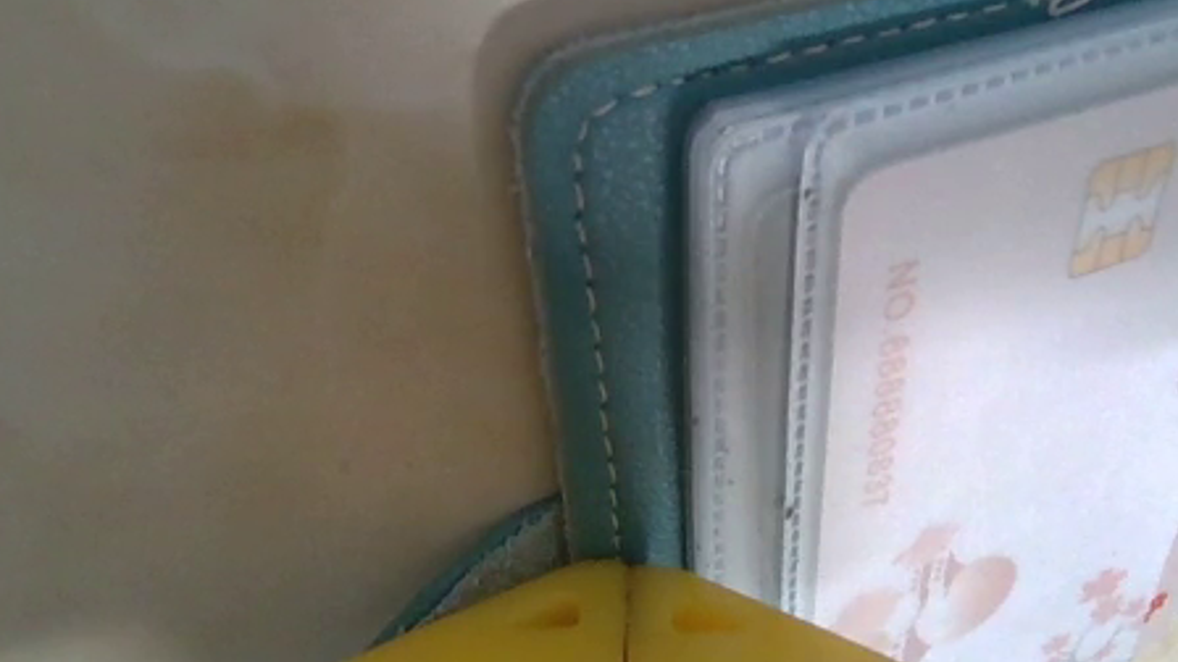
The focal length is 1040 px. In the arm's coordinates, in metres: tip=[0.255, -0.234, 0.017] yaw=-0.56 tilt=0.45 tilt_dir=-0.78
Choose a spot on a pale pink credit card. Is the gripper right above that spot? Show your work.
Pale pink credit card: pixel (1066, 290)
Where the gripper would land: (603, 573)
Offset right in the image ≈ 0.039 m
Offset up in the image ≈ 0.028 m
Image right, in the arm's axes = (cos(yaw), sin(yaw)) = (cos(-0.56), sin(-0.56)) = (0.847, -0.531)
Image up, in the arm's axes = (-sin(yaw), cos(yaw)) = (0.531, 0.847)
Move = offset right · image right + offset up · image up = 0.039 · (0.847, -0.531) + 0.028 · (0.531, 0.847) = (0.048, 0.003) m
New position = tip + move = (0.255, -0.234) + (0.048, 0.003) = (0.303, -0.231) m
Length of the move = √(0.048² + 0.003²) = 0.048 m
Lined up (within 0.02 m)? 0.048 ≥ 0.02, so no
